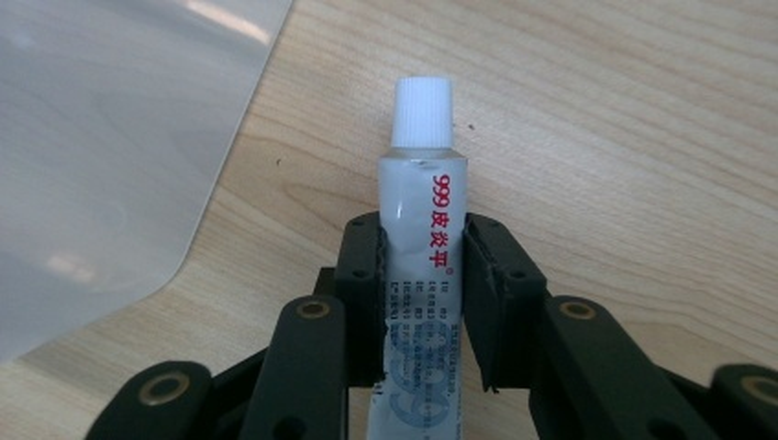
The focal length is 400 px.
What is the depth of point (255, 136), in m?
0.13
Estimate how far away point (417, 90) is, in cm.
9.1
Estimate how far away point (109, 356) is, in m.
0.14
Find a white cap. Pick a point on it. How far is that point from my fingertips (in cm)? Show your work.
Where the fingertips would meet: at (419, 242), depth ≈ 11.2 cm
White cap: at (422, 92), depth ≈ 9.0 cm
Forward = object depth − fingertip depth = 9.0 − 11.2 = -2.2 cm
Right of the fingertips ≈ -0.1 cm
Down from the fingertips ≈ -3.5 cm
Distance = √(forward² + right² + down²) = √((-2.2)² + (-0.1)² + (-3.5)²) = 4.1 cm
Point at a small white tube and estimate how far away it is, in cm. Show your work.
Position in the image: (422, 169)
Edge pixels: (388, 258), (462, 259)
Size in pixels = √((462 − 388)² + (259 − 258)²) = 74 px
Physical size ≈ 1.7 cm
Depth = focal length × physical size ÷ size in pixels = 400 × 1.7 ÷ 74 = 9.2 cm
